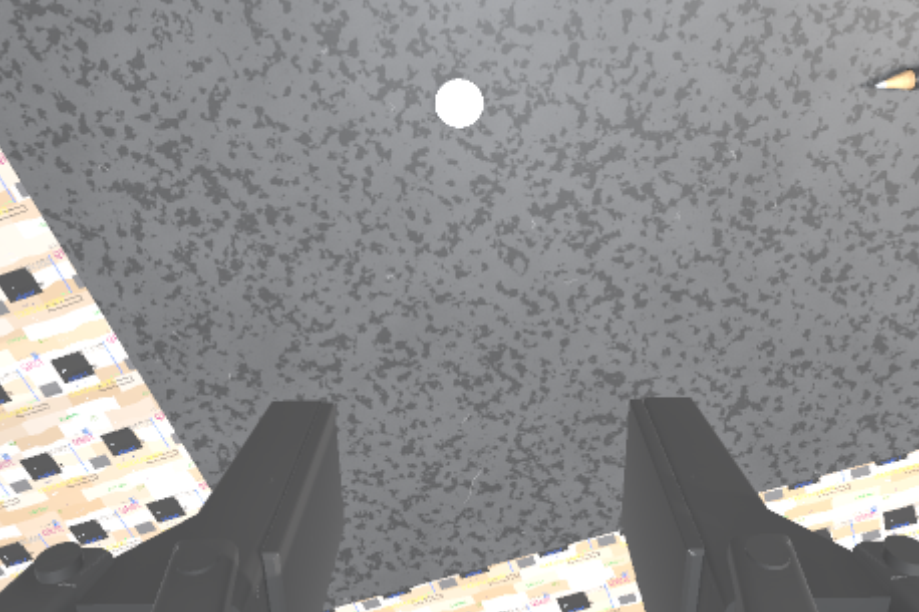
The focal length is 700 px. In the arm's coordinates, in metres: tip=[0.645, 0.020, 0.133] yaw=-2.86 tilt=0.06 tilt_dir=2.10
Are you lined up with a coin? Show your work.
Coin: at (458, 103)
Going straight down, the gripper lands at: (473, 144)
Gap right in the picture ≈ -0.007 m
Gap up in the picture ≈ 0.020 m
Picture right, in the arm's axes = (cos(yaw), sin(yaw)) = (cos(-2.86), sin(-2.86)) = (-0.961, -0.278)
Picture up, in the arm's axes = (-sin(yaw), cos(yaw)) = (0.278, -0.961)
Move = gap right * picture right + gap up * picture up = -0.007 * (-0.961, -0.278) + 0.020 * (0.278, -0.961) = (0.012, -0.017) m
Target = tip + move = (0.645, 0.020) + (0.012, -0.017) = (0.657, 0.003) m
Distance to move = sqrt(0.012^2 + (-0.017)^2) = 0.021 m
Lined up (within 0.02 m)? 0.021 >= 0.02, so no
